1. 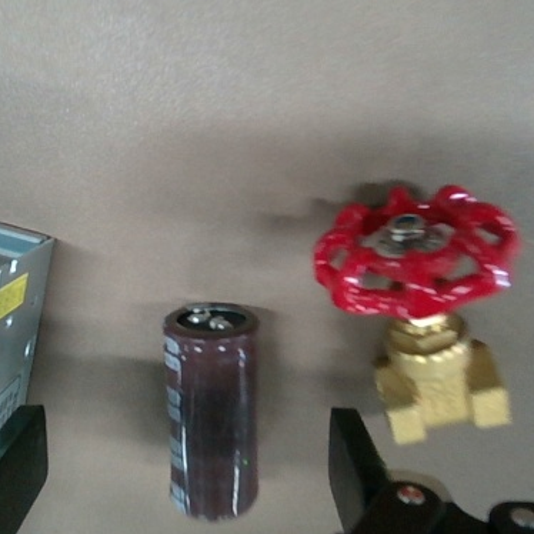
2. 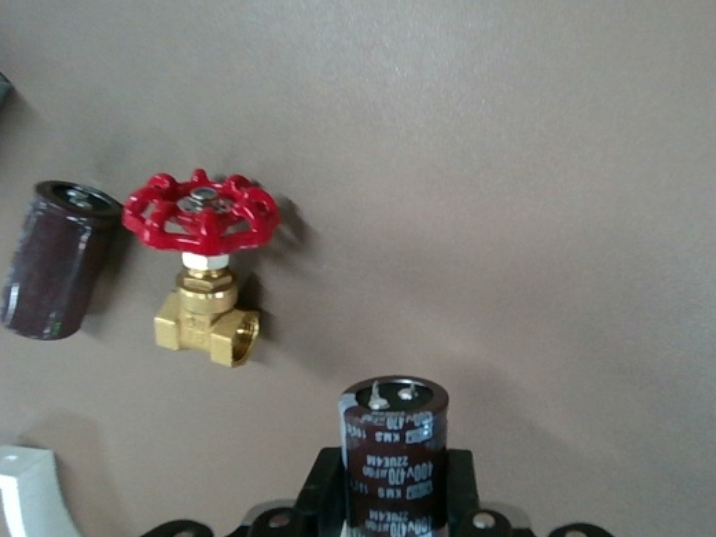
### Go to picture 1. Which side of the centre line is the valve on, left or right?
right

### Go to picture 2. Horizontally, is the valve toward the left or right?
left

